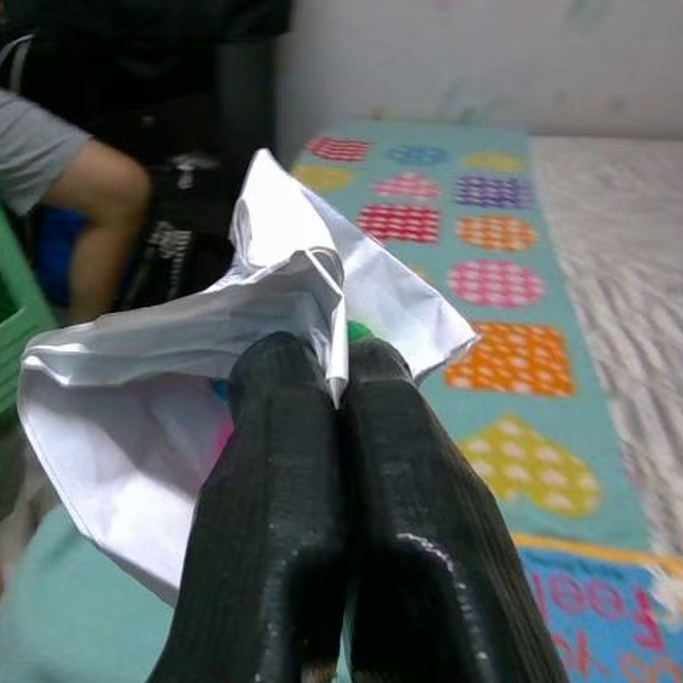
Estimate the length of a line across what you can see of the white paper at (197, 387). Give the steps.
Actual size ≈ 8.5 cm
Edge pixels: (64, 504), (370, 238)
Apparent size = √((370 - 64)² + (504 - 238)²) = 405 px
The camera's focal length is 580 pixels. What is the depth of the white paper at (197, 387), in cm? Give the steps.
Depth = focal length · actual size / apparent size = 580 · 8.5 / 405 = 12.2 cm
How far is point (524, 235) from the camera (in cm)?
85.5
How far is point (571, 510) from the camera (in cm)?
44.4
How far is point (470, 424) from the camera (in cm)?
52.7
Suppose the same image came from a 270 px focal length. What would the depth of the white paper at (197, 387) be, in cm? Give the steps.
Depth = focal length · actual size / apparent size = 270 · 8.5 / 405 = 5.7 cm
